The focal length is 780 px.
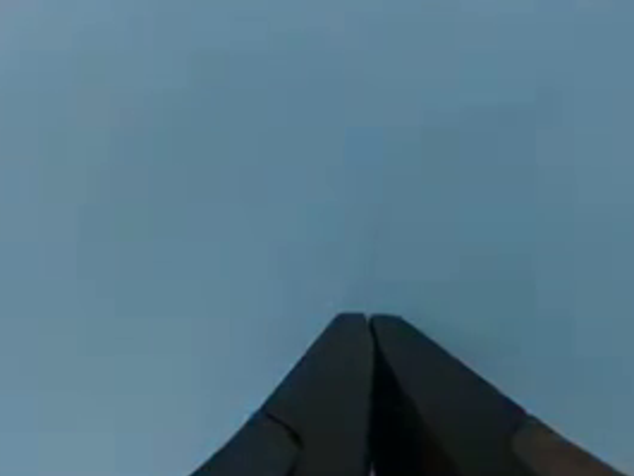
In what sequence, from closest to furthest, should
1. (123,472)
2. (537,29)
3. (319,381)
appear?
(319,381), (537,29), (123,472)

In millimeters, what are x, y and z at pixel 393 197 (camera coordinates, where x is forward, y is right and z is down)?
(112, 11, -6)

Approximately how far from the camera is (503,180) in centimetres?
11.0

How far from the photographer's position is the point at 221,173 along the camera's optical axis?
0.11 metres

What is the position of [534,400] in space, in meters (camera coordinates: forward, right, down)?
(0.117, 0.033, 0.024)

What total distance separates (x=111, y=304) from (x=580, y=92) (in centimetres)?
7.5

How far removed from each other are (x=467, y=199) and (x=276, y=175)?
28 mm

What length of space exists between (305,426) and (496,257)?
2.04 inches

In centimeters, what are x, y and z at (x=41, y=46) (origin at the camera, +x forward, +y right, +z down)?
(11.1, -4.0, -2.8)

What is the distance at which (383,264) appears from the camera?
0.11m

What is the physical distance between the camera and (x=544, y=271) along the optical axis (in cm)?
11.2

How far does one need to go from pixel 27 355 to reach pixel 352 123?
0.06 m

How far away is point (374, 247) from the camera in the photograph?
4.49 inches

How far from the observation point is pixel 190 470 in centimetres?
12.4

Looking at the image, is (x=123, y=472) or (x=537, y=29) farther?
(x=123, y=472)

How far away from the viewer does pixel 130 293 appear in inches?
4.67

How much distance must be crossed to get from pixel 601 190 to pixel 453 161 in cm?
2.1

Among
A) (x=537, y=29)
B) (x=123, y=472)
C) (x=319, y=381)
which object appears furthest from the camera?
(x=123, y=472)

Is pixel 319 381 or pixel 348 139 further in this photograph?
pixel 348 139

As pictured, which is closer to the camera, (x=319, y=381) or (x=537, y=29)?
(x=319, y=381)

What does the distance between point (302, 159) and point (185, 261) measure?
0.078 ft

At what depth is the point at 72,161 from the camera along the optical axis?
115mm

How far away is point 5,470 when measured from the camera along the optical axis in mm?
127
